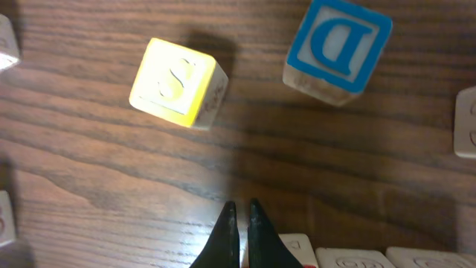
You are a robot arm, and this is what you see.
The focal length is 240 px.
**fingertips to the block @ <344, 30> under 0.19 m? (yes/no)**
yes

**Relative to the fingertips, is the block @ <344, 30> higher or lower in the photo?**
higher

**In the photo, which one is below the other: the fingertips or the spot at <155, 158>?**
the fingertips

